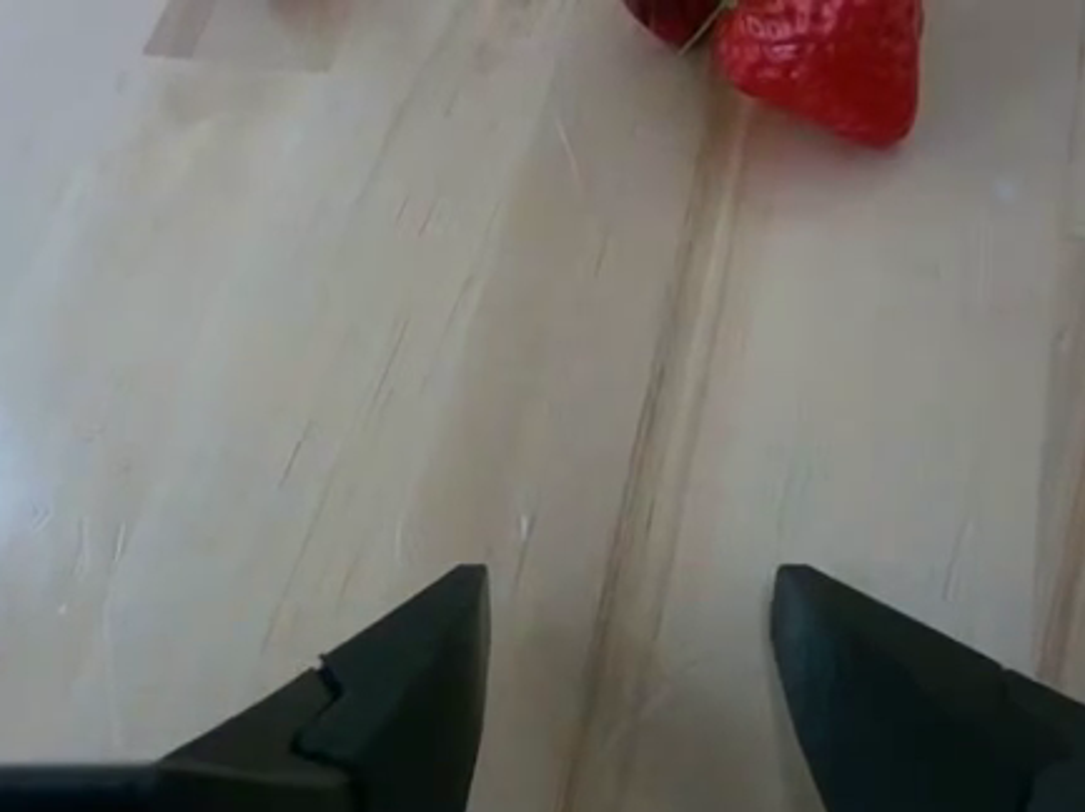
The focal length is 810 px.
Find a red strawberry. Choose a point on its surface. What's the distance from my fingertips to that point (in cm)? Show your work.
Where the fingertips would meet: pixel (635, 601), depth ≈ 11.0 cm
Red strawberry: pixel (818, 53), depth ≈ 11.8 cm
Ahead = object depth - fingertip depth = 11.8 - 11.0 = 0.8 cm
Right of the fingertips ≈ 2.8 cm
Down from the fingertips ≈ -7.8 cm
Straight-line distance = √(ahead² + right² + down²) = √(0.8² + 2.8² + (-7.8)²) = 8.3 cm
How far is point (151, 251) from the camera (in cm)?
14.8
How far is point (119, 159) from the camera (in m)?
0.157
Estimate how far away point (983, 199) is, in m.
0.129
